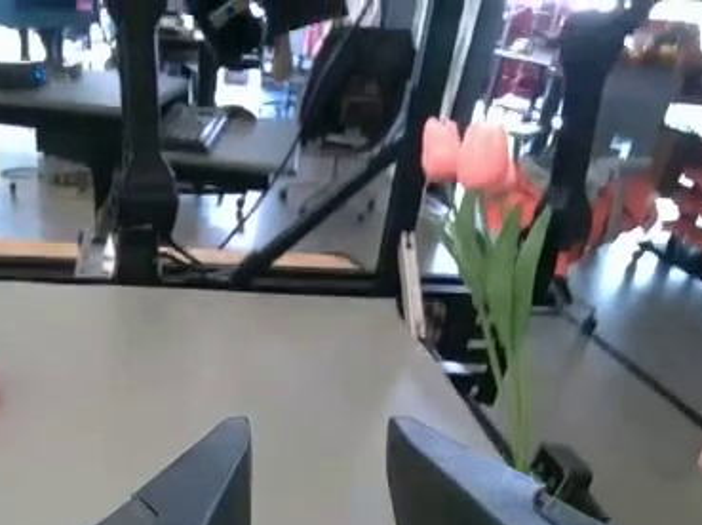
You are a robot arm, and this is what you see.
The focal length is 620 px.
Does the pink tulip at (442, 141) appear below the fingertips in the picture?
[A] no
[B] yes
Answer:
[A]
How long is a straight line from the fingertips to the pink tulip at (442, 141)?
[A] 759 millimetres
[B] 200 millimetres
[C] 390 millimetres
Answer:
[C]
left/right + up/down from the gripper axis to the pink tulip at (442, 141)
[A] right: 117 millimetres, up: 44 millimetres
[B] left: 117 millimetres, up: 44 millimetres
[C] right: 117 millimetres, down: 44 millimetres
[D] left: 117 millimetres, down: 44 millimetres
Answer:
[A]
